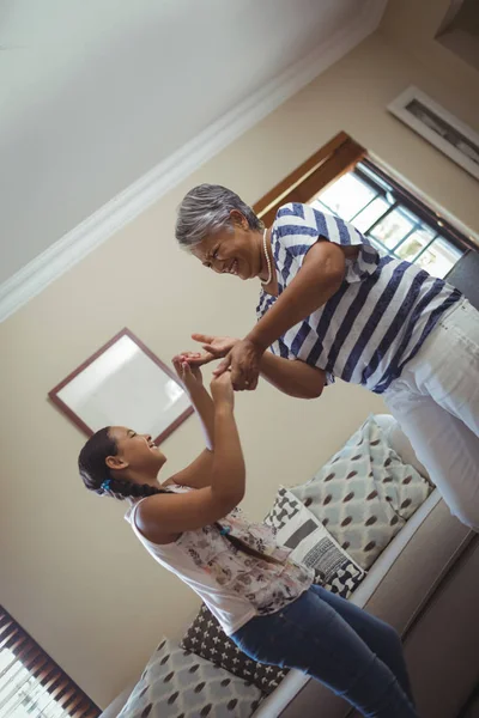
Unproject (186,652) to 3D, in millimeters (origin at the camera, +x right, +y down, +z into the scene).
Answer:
(-185, 1021, 2197)

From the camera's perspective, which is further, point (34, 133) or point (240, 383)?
point (34, 133)

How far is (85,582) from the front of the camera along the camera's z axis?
250cm

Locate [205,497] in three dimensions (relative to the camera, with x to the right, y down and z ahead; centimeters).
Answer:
(-7, 29, 133)

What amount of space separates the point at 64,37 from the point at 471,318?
1.44 meters

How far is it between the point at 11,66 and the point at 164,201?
1.20 metres

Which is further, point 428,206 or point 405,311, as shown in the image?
point 428,206

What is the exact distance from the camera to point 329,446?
2.80 meters

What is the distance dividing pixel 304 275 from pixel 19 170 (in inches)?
49.7

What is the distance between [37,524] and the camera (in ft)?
8.23

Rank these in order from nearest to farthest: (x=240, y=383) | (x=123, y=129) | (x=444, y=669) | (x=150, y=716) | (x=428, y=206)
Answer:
(x=240, y=383) < (x=444, y=669) < (x=150, y=716) < (x=123, y=129) < (x=428, y=206)

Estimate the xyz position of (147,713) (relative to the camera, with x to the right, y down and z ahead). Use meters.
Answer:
(-0.29, 1.11, 1.98)

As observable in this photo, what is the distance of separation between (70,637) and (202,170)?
2.11 metres

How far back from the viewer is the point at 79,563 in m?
2.51

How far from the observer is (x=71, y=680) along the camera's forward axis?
238 centimetres

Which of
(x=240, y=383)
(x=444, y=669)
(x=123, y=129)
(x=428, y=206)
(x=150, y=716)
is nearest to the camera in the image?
(x=240, y=383)

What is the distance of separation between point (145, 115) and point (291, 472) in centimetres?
160

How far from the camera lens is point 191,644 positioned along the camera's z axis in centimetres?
222

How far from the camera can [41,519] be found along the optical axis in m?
2.51

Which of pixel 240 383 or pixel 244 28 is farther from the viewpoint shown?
pixel 244 28

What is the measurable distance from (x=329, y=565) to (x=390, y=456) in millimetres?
508

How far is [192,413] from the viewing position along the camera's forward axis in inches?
107

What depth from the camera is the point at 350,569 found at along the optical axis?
2215 millimetres
